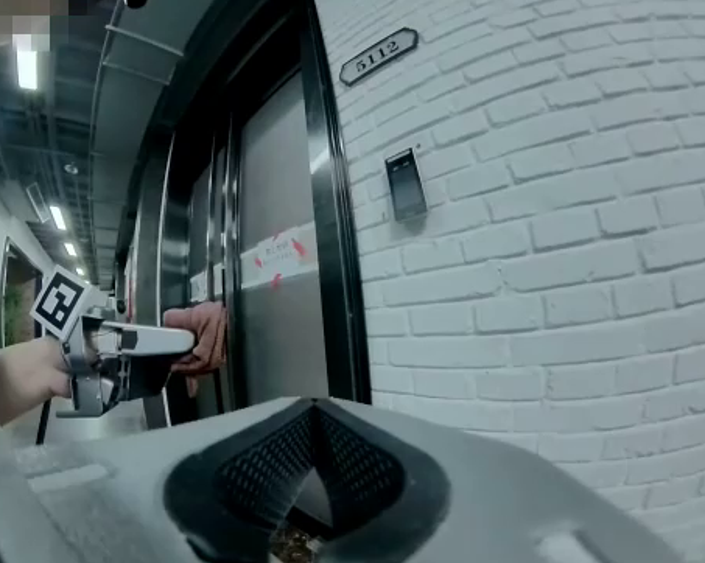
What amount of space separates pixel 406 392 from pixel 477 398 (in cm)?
14.2

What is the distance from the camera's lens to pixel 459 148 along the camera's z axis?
1.425 ft

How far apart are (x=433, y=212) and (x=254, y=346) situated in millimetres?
1022

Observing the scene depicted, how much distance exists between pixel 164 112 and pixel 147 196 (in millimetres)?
986

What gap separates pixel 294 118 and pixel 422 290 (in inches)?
42.03

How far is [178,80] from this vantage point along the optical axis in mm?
1443

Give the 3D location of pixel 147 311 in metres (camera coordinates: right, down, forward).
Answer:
(-1.802, 0.281, 1.606)

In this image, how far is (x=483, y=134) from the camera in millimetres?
406

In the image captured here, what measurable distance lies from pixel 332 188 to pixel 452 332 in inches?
16.73

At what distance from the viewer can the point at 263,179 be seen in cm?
112.5

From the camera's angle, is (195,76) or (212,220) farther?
(195,76)

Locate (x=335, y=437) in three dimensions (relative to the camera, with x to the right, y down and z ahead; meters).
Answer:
(-0.006, 0.068, 0.092)

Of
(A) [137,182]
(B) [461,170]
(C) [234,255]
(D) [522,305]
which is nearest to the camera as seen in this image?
(D) [522,305]

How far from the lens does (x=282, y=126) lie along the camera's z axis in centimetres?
106.0

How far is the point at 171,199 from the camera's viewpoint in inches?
70.74

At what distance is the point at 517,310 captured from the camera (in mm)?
376

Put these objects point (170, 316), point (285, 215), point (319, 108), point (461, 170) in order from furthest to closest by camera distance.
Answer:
point (285, 215) → point (319, 108) → point (461, 170) → point (170, 316)

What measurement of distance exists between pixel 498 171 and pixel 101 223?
17.814 ft

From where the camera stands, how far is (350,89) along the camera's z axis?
1.938 ft

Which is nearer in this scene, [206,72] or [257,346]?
[257,346]

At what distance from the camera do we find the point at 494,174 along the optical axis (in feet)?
1.31

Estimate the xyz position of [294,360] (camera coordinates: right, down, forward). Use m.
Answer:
(-0.229, 0.323, 0.913)

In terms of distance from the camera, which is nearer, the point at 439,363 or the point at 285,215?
the point at 439,363
